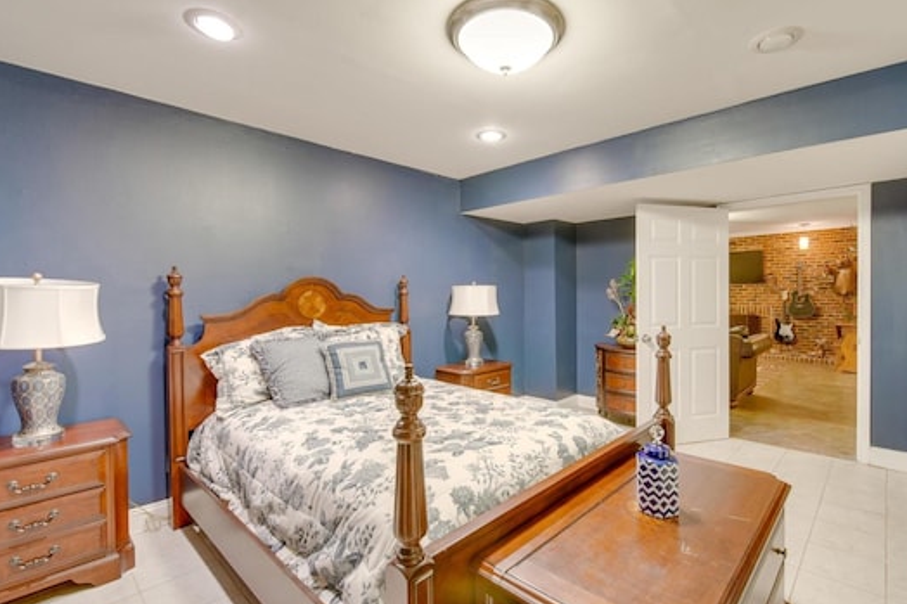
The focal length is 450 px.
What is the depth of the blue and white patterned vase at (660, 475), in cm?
137.3
